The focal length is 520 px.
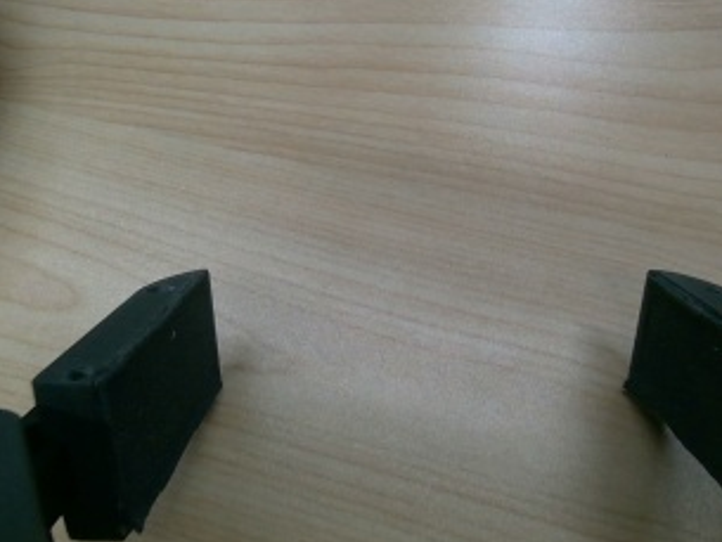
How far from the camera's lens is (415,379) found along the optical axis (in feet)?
0.333

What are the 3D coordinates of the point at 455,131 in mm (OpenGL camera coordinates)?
(24, 36, -130)

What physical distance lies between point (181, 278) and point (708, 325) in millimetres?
79

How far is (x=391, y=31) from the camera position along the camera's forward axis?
0.149 meters

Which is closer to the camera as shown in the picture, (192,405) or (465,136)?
(192,405)

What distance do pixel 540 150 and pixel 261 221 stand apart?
7.1 centimetres

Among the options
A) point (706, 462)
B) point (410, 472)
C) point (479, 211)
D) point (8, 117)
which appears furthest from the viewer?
point (8, 117)

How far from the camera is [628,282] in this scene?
0.109 m

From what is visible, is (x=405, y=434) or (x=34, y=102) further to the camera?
(x=34, y=102)

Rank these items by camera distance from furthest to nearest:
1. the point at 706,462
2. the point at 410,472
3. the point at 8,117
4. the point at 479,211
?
the point at 8,117
the point at 479,211
the point at 410,472
the point at 706,462

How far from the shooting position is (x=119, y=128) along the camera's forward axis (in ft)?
0.446

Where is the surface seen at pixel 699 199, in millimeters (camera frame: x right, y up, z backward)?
(80, 17, -117)

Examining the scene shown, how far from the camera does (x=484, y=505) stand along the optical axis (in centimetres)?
9.0

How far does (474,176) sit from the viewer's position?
12.4 cm

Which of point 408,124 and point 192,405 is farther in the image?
point 408,124

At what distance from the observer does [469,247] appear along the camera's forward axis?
114mm

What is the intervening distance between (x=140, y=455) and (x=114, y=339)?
0.015m

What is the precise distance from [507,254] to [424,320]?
0.025 metres

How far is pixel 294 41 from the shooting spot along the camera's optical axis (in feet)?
0.488

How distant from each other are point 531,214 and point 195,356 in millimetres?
79

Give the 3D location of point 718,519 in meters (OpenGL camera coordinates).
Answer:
(0.062, -0.043, -0.087)

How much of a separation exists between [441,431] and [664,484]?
4.1 centimetres

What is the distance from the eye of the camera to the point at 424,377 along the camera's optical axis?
101mm
